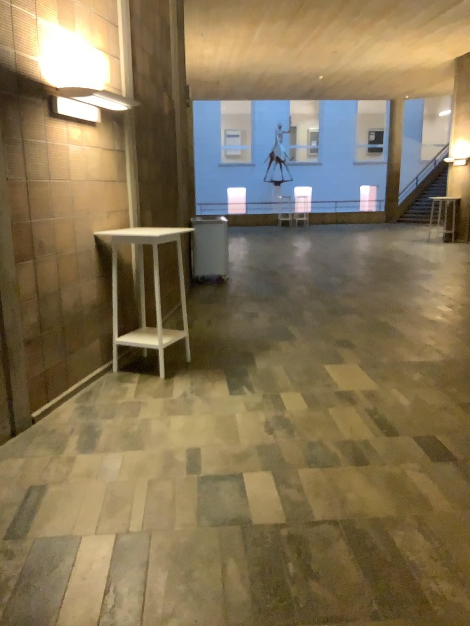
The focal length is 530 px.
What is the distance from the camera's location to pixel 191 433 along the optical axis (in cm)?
331

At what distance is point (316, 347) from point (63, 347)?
90.4 inches

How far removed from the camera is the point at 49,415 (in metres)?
3.53

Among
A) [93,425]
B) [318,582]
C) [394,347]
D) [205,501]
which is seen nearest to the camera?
[318,582]

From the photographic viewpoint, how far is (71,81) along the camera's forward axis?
371 cm

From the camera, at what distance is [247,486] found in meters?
2.70

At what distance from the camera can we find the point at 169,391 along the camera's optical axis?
3980mm

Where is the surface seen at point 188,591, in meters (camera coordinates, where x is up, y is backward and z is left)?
(-1.09, -2.02, 0.17)

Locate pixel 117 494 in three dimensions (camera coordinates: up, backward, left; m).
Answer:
(-0.94, -2.65, 0.58)

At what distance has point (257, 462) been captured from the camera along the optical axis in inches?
116

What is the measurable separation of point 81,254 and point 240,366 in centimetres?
159

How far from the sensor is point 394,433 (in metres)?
3.26

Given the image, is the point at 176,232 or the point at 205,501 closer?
the point at 205,501

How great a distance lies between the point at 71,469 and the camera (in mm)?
2885

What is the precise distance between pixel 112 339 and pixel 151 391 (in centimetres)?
67

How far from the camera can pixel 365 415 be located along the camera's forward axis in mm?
3506

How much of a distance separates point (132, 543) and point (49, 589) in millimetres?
376

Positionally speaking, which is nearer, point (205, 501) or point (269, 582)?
point (269, 582)

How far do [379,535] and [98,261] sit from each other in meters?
2.93

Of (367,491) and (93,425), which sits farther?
(93,425)

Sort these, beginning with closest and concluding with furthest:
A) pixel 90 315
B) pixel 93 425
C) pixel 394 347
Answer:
1. pixel 93 425
2. pixel 90 315
3. pixel 394 347

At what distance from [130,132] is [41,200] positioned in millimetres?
1542

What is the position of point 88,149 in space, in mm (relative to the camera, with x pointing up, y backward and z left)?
(1189, -3992, 1104)
